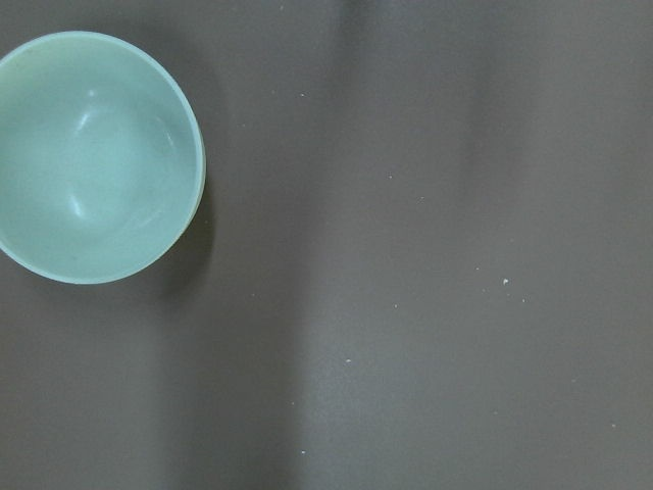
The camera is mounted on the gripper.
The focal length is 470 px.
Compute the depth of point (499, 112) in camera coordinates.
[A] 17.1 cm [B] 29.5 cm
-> B
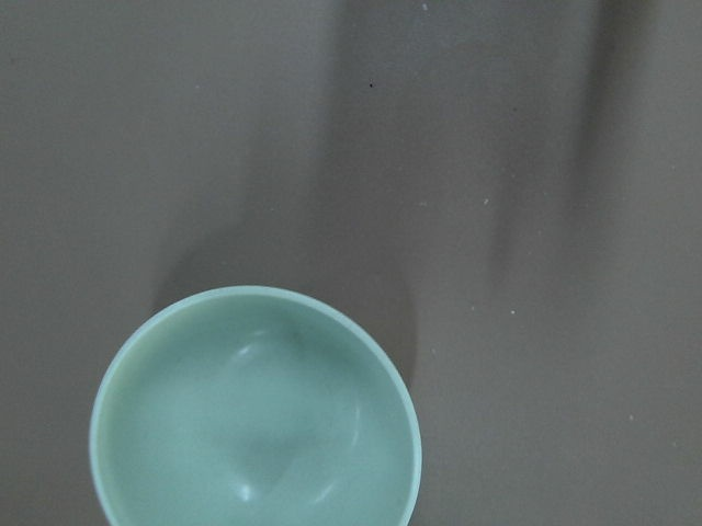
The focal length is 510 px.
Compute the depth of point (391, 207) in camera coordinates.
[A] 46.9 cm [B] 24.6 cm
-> B
